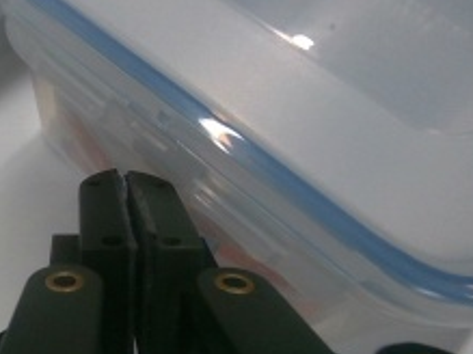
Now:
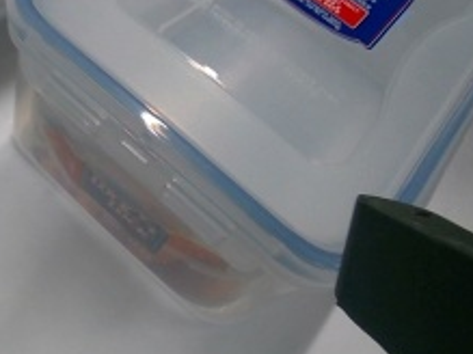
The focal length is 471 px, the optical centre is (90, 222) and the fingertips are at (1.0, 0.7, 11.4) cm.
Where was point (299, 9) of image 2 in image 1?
out of view
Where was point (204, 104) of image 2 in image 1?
[263, 72]
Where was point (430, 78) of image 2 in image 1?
out of view
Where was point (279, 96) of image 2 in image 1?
[385, 45]
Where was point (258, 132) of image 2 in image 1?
[343, 101]
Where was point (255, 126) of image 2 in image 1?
[340, 93]
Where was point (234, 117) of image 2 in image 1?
[307, 85]
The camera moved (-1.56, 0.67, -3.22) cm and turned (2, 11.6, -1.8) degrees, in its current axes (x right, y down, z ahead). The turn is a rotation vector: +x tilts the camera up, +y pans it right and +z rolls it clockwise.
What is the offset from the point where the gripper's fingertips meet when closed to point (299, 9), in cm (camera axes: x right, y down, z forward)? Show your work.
Same point in image 1: out of view, so can't triangulate
Depth ≈ 14.5 cm
Right of the camera = (x - centre x) * depth / focal length = (299 - 90) * 14.5 / 471 = 6.4 cm
Down from the camera = (y - centre y) * depth / focal length = (9 - 222) * 14.5 / 471 = -6.6 cm
Offset = (right, down, depth) - fingertips = (6.4, -6.6, 14.5) - (1.0, 0.7, 11.4) = (5.4, -7.3, 3.1) cm
Would the fingertips close on that exact spot? no
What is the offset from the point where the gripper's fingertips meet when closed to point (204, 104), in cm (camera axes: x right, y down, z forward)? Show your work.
Same point in image 1: (263, 72)
Lens distortion: small
With the camera's turn undone = (263, 72) rotated by (-2, -11.6, 1.8) degrees = (164, 101)
Disparity in x = 164 - 204 = -40 px
Pixels from centre = 164 - 90 = 74 px
Depth = (focal length * move right - pixels from centre * move ahead) / disparity = (471 * (-1.56) - 74 * (-3.22)) / (-40) = (-734.76 - (-238.28)) / (-40) = -496.48 / (-40) = 12.4 cm
Right of the camera = (x - centre x) * depth / focal length = (204 - 90) * 12.4 / 471 = 3.0 cm
Down from the camera = (y - centre y) * depth / focal length = (104 - 222) * 12.4 / 471 = -3.1 cm
Offset = (right, down, depth) - fingertips = (3.0, -3.1, 12.4) - (1.0, 0.7, 11.4) = (2.0, -3.8, 1.0) cm
Would the fingertips close on that exact spot? no
